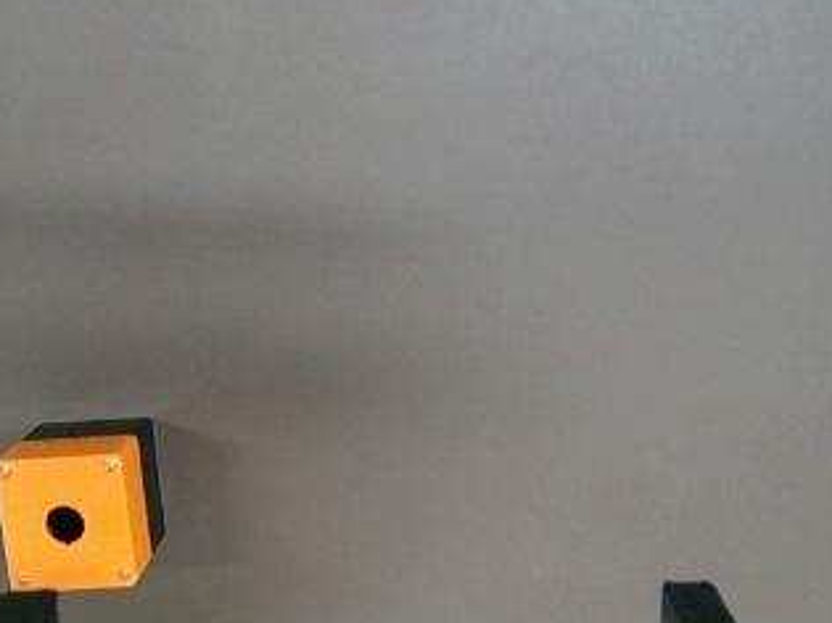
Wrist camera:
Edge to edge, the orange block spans 8.8 centimetres.
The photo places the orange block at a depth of 55.7 centimetres.
